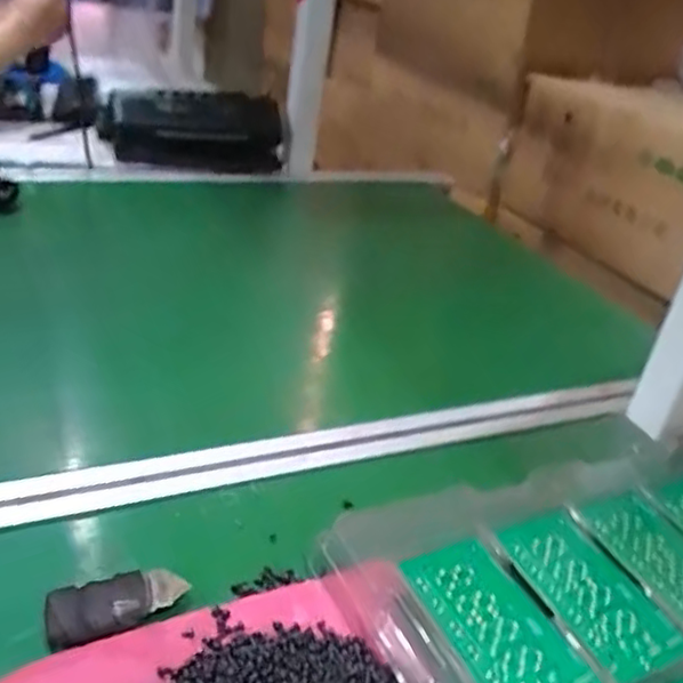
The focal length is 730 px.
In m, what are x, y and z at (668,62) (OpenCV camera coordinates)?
(0.688, -0.587, 1.527)

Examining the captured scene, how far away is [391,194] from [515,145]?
0.38 m

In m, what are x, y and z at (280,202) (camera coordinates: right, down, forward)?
(-0.088, -0.201, 1.051)

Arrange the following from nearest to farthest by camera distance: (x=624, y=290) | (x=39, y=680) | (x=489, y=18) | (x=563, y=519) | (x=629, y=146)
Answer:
(x=39, y=680) → (x=563, y=519) → (x=629, y=146) → (x=489, y=18) → (x=624, y=290)

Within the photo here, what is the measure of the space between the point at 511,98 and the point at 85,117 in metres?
0.79

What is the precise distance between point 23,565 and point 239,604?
138mm

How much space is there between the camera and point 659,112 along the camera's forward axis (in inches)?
46.71

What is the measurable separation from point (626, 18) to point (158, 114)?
0.98 metres

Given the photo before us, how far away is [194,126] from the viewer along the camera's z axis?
42.08 inches

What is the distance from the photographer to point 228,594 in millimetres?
414

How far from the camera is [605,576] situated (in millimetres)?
425

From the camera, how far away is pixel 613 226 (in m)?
1.25

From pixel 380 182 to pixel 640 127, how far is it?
441mm

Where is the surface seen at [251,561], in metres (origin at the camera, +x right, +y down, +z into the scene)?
(-0.056, 0.136, 0.450)

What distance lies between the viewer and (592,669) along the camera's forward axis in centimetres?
36.5

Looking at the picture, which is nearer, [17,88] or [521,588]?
[521,588]

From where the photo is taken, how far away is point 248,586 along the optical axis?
420 millimetres

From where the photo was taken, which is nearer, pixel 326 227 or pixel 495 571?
pixel 495 571

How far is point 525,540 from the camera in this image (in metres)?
0.44

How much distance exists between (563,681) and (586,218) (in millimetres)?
1051

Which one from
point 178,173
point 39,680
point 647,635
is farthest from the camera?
point 178,173

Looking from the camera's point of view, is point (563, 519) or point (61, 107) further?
point (61, 107)

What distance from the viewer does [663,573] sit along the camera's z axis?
17.15 inches
